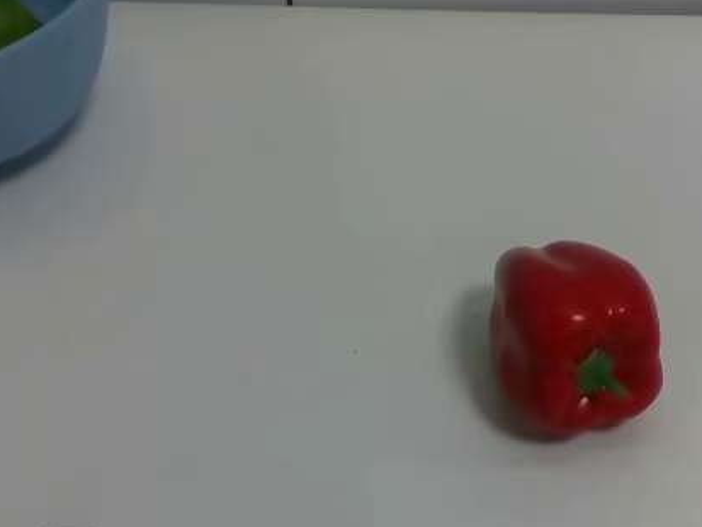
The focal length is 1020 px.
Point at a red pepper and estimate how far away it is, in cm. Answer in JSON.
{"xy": [575, 328], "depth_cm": 41.9}
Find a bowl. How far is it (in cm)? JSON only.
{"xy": [4, 102], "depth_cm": 48.5}
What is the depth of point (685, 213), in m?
0.55
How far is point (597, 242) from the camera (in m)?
0.53
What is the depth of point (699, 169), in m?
0.57
